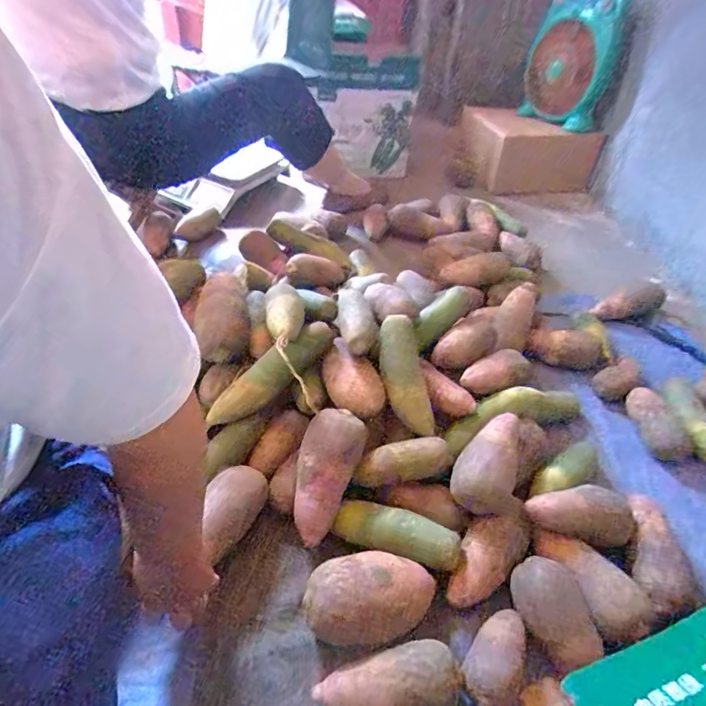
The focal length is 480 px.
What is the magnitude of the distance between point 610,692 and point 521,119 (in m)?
1.452

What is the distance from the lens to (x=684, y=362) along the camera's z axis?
3.098ft

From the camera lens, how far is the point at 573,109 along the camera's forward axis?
4.783ft

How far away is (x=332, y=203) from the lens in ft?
4.495

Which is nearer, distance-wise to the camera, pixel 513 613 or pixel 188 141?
pixel 513 613

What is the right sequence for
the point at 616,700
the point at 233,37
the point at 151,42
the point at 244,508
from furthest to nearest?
the point at 233,37 > the point at 151,42 > the point at 244,508 > the point at 616,700

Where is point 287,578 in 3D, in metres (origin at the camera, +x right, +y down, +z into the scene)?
(-0.084, 0.289, 0.611)

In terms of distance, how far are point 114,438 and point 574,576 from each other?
1.782ft

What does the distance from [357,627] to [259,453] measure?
271 mm

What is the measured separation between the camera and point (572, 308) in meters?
1.072

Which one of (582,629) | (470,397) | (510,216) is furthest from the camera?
(510,216)

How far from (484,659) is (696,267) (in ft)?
3.358

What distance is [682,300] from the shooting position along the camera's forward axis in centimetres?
111.2

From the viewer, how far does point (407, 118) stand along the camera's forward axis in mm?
1392

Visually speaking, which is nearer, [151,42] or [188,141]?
[151,42]

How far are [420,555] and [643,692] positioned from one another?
24.9 cm

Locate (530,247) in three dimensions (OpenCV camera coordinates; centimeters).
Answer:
(43.7, -26.0, 117.4)

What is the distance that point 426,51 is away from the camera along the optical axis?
1.125 meters

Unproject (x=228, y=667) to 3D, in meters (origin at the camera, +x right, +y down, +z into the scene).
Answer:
(-0.142, 0.360, 0.545)

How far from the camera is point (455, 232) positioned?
4.081ft

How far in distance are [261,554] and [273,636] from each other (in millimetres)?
97

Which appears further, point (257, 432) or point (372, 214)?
point (372, 214)

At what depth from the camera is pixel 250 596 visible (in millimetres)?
596
